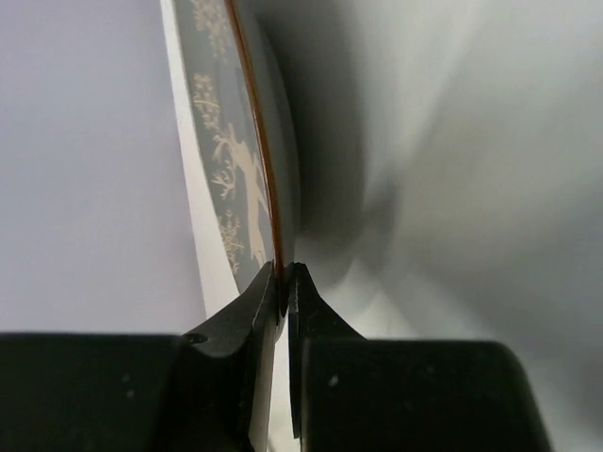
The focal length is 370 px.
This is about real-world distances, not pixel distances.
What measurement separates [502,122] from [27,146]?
54.9 centimetres

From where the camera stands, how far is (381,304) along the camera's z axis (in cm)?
15.2

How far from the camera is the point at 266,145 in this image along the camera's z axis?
118 millimetres

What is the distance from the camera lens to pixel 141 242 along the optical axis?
26.99 inches

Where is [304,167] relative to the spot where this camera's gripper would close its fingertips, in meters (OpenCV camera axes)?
(0.008, -0.048, 0.028)

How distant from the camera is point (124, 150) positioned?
52.7 cm

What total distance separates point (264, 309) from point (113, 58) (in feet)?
1.492

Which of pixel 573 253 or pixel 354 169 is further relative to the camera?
pixel 354 169

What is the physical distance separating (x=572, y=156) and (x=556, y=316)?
0.122 feet

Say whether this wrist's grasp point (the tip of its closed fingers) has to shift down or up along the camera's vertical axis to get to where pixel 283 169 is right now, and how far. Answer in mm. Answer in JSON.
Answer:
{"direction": "up", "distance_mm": 39}

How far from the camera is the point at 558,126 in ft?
0.236

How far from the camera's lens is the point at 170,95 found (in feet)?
1.631

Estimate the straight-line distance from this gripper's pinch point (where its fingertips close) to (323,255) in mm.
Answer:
41

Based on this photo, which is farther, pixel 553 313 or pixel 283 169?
pixel 283 169

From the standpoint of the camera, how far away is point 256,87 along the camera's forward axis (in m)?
0.115

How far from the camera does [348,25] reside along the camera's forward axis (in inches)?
4.74

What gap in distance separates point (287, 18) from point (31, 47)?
38.0 centimetres

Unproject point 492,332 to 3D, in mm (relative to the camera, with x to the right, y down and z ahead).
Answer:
(54, 28, 103)

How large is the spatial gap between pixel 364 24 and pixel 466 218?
0.068 metres

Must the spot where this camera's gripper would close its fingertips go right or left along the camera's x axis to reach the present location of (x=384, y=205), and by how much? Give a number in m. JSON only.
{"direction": "right", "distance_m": 0.036}

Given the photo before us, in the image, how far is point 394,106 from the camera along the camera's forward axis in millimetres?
111

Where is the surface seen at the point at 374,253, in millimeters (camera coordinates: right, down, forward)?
(29, 9, 145)

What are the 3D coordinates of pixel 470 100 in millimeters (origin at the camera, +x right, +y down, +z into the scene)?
(40, -32, 88)

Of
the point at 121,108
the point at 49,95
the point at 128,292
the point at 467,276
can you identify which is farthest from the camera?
the point at 128,292

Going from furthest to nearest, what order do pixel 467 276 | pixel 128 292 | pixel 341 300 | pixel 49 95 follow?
1. pixel 128 292
2. pixel 49 95
3. pixel 341 300
4. pixel 467 276

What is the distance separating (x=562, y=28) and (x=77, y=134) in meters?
0.541

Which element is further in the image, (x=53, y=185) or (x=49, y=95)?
(x=53, y=185)
